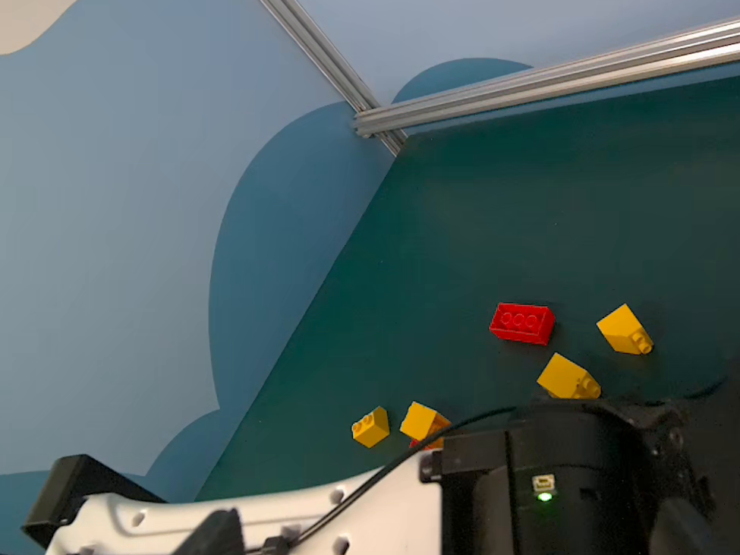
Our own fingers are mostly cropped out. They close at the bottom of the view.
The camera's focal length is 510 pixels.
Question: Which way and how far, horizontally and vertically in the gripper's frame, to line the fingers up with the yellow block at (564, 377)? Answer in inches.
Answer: 5 inches right; 9 inches down.

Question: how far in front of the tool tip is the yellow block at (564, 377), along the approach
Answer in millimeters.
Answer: 301 millimeters.

